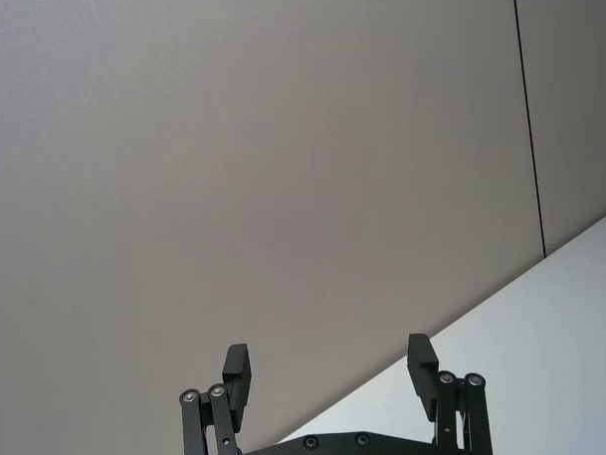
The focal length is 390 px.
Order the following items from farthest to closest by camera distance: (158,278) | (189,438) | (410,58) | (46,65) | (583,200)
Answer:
(583,200)
(410,58)
(158,278)
(46,65)
(189,438)

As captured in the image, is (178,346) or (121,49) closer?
(121,49)

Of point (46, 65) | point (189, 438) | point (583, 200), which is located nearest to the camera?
point (189, 438)

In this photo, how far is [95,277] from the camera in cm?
29.9

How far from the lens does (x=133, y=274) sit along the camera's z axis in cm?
31.1

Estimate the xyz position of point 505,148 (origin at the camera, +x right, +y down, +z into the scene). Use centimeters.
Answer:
(25.4, -9.8, 48.5)

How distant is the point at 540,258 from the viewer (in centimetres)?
54.8

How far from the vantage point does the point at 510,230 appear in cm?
51.3

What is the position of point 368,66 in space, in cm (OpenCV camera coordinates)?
(6.3, -15.4, 37.2)

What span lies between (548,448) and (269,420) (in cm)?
24.5

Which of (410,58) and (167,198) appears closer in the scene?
(167,198)

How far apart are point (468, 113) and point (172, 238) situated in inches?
13.75

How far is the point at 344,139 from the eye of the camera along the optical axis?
37.5 centimetres

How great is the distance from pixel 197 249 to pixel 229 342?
0.314 feet

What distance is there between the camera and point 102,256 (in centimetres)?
29.8

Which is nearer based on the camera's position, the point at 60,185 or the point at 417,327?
the point at 60,185

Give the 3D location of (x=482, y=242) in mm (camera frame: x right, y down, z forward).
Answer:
(226, 19, 491)

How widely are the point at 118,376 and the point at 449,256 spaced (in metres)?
0.371

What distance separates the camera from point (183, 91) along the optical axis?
30.0cm

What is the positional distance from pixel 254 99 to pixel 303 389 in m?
0.290

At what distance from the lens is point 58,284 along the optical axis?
0.288 metres

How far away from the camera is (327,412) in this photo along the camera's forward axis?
40.3 cm

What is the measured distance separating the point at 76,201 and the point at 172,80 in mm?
114
